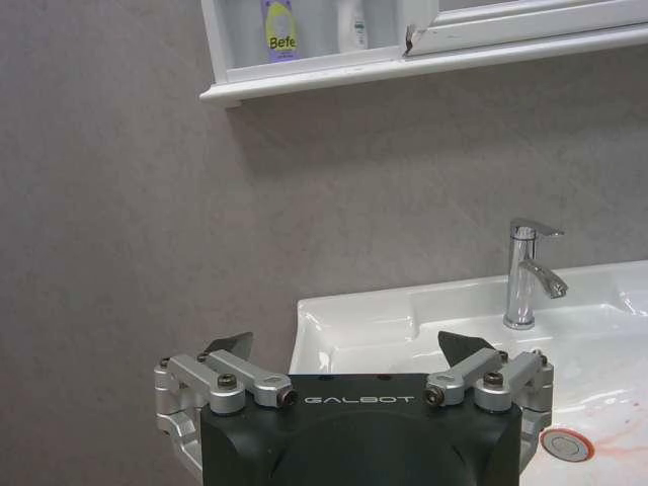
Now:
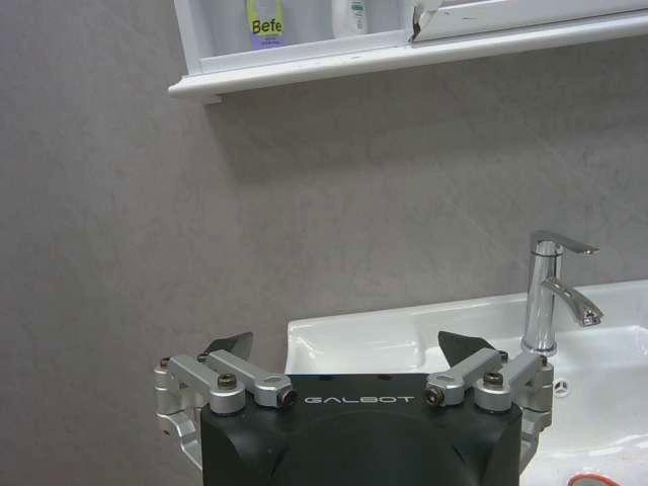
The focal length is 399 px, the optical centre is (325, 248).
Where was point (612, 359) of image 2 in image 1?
[581, 331]
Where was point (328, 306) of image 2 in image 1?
[333, 286]
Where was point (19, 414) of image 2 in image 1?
[57, 385]
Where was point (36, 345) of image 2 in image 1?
[73, 322]
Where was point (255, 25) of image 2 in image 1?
[272, 42]
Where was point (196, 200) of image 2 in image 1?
[218, 192]
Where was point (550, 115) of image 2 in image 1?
[528, 118]
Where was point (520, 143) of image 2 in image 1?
[502, 142]
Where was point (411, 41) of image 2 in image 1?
[405, 55]
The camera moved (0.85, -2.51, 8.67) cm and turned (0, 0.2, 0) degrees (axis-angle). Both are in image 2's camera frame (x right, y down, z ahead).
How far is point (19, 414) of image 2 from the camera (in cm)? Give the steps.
In image 1: (57, 385)
Lens distortion: small
Without the rotation = (57, 385) rotated by (0, -0.2, 0) degrees = (55, 385)
Parallax in x = 55 - 19 = 36 px
Pixels from centre = 55 - 325 = -270 px
Depth = (focal length · move right - pixels from centre · move ahead) / parallax = (399 · 0.85 - (-270) · 8.67) / 36 = (339.15 - (-2340.9)) / 36 = 2680.05 / 36 = 74.4 cm
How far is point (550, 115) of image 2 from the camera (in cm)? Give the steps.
In image 1: (528, 118)
Lens distortion: small
Without the rotation = (528, 118) rotated by (0, -0.2, 0) degrees = (526, 118)
Parallax in x = 526 - 550 = -24 px
Pixels from centre = 526 - 325 = 201 px
Depth = (focal length · move right - pixels from centre · move ahead) / parallax = (399 · 0.85 - 201 · 8.67) / (-24) = (339.15 - 1742.67) / (-24) = -1403.52 / (-24) = 58.5 cm
